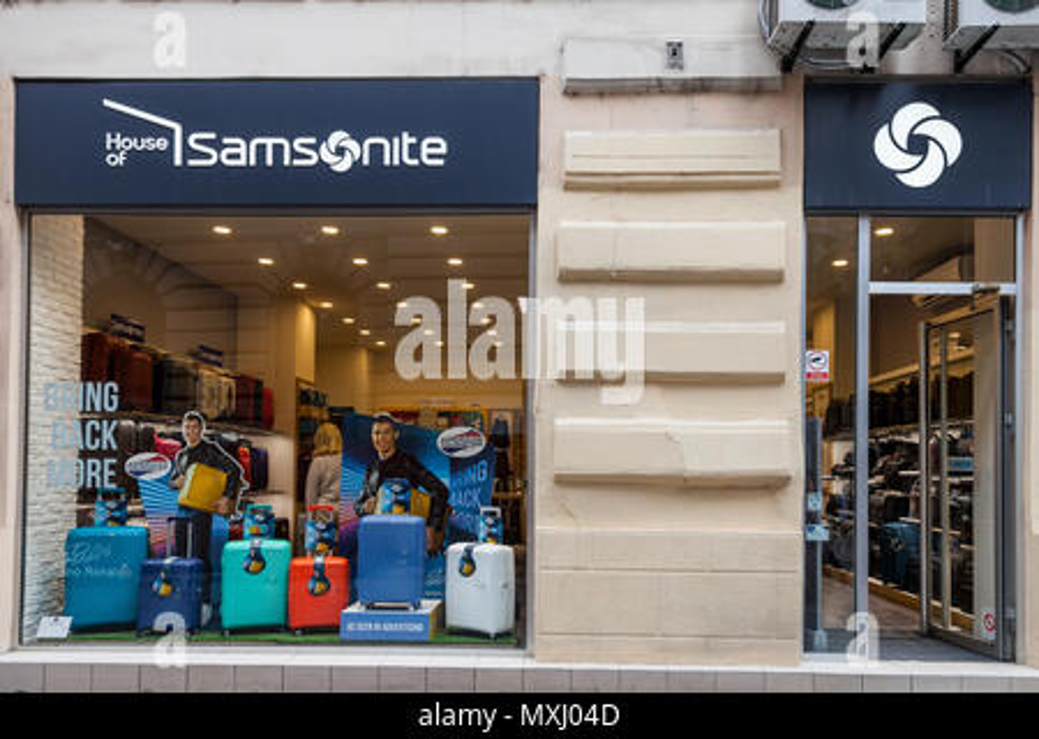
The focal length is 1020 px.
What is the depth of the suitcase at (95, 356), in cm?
778.5
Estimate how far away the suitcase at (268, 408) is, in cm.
803.9
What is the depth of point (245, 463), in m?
7.902
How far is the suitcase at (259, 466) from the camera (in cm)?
786.7
